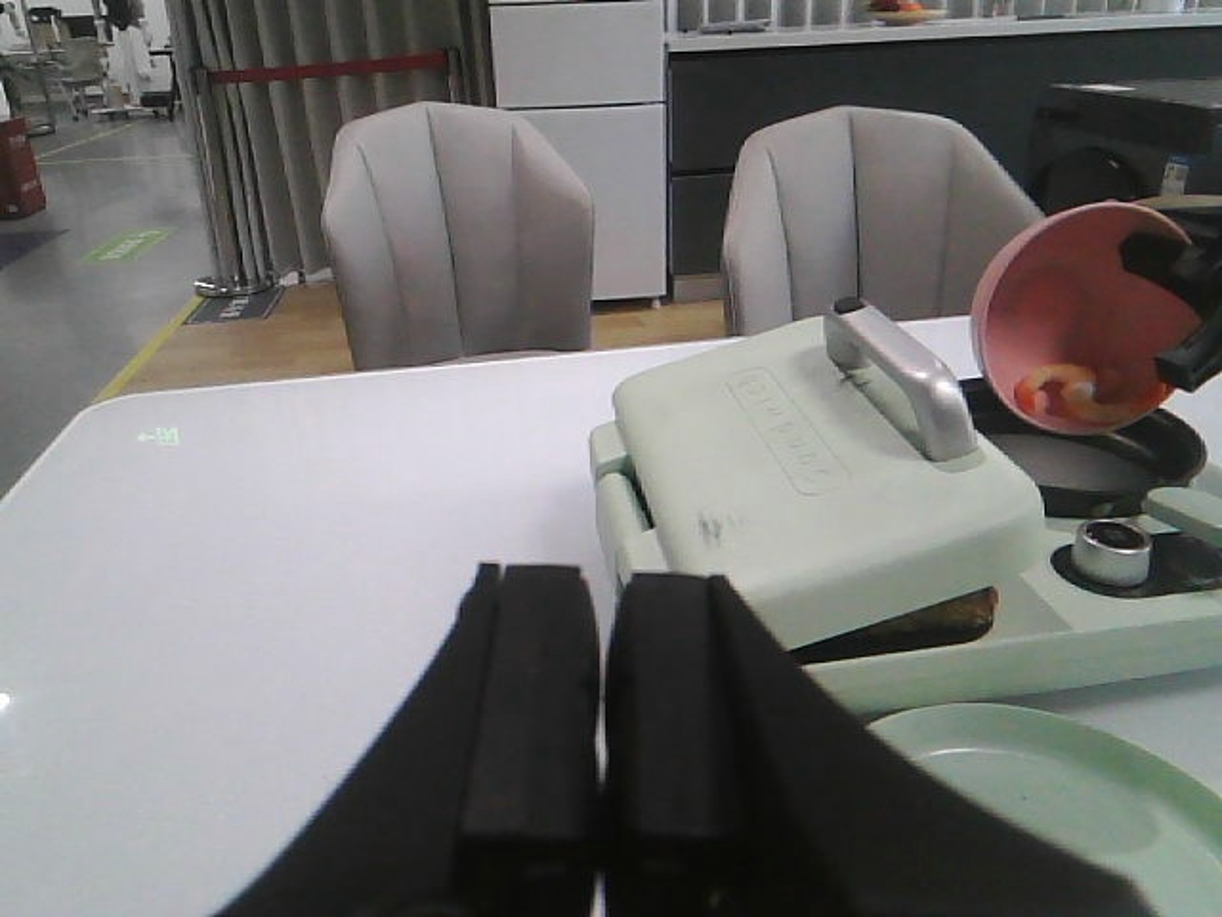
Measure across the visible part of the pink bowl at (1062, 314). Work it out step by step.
Actual size ≈ 12.7 cm
Edge pixels: (1067, 210), (1103, 430)
Size in the image = sqrt((1103 - 1067)^2 + (430 - 210)^2) = 223 px
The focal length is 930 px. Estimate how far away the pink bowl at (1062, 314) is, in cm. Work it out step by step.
Distance from the camera = focal length * actual size / size in the image = 930 * 12.7 / 223 = 53.0 cm
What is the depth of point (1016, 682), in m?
0.435
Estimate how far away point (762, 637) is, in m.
0.097
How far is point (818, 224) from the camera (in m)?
1.430
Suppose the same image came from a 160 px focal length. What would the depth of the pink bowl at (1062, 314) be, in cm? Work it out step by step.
Distance from the camera = focal length * actual size / size in the image = 160 * 12.7 / 223 = 9.1 cm
